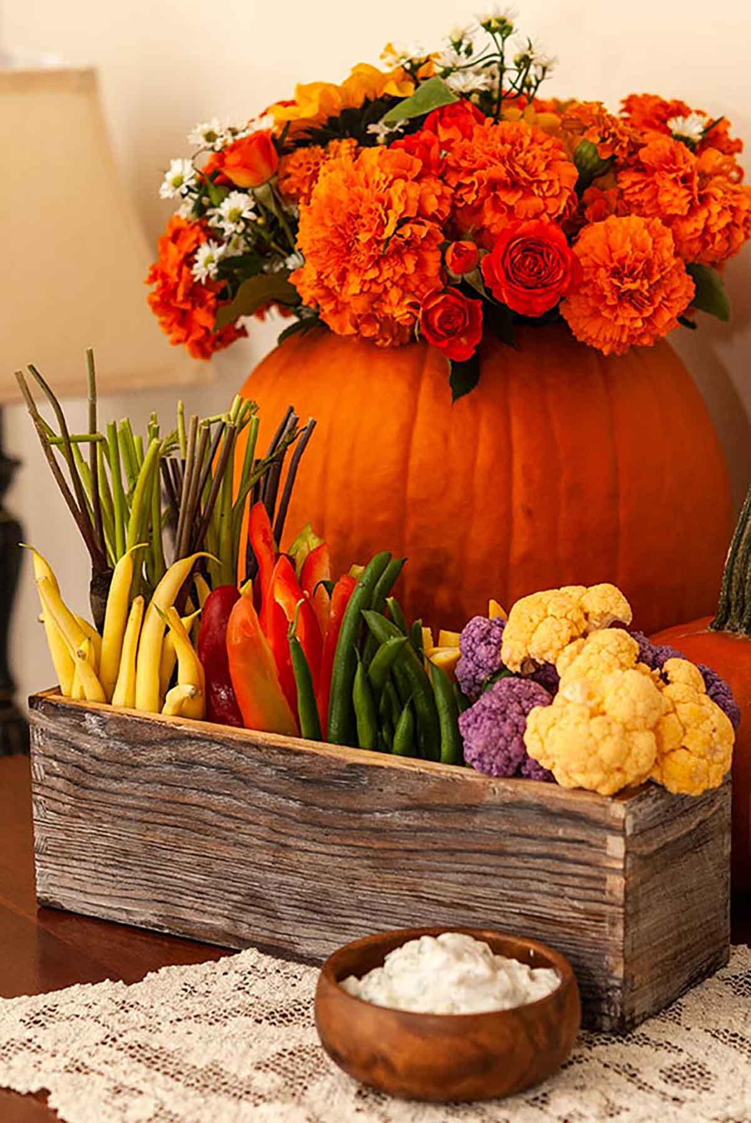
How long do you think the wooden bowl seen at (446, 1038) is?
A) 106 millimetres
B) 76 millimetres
A
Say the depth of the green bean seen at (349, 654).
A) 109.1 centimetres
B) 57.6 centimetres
A
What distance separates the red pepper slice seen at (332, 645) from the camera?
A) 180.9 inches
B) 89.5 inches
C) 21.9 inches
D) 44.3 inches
D
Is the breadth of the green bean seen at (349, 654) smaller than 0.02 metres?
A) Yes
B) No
A
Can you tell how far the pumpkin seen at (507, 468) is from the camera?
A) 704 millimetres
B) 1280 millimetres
B
